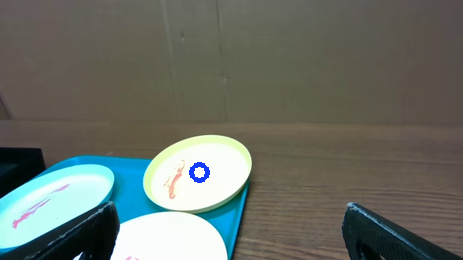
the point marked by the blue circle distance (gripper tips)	33 cm
